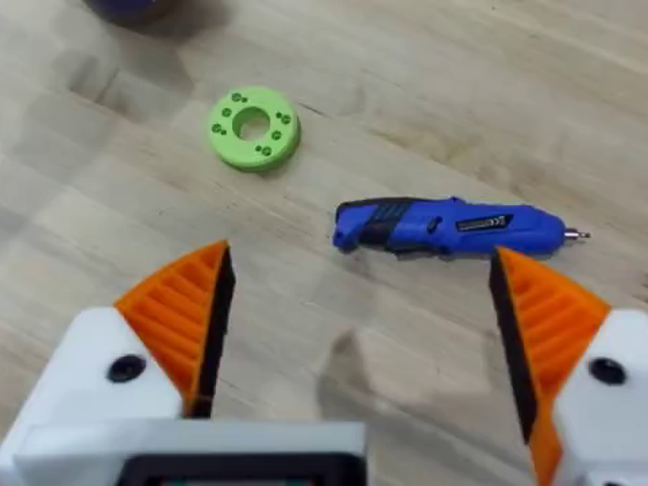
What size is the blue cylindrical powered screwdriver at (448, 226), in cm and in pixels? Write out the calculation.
Real size ≈ 20.1 cm
Opposite edges: (336, 226), (567, 226)
Size in pixels = 567 - 336 = 231 px
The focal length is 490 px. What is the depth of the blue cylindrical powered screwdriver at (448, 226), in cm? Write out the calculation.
Depth = focal length * real size / size in pixels = 490 * 20.1 / 231 = 42.6 cm
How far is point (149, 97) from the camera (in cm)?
52.3
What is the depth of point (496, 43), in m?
0.524
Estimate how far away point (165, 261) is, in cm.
47.3
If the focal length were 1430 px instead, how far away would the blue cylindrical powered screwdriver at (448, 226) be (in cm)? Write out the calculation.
Depth = focal length * real size / size in pixels = 1430 * 20.1 / 231 = 124.4 cm
